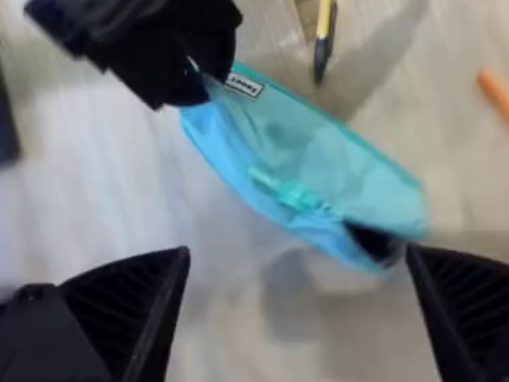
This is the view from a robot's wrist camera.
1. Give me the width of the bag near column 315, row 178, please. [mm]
Approx. 89 millimeters.
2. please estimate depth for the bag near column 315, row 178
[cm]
Approx. 33.6 centimeters.
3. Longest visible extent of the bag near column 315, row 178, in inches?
Approx. 7.2 inches.
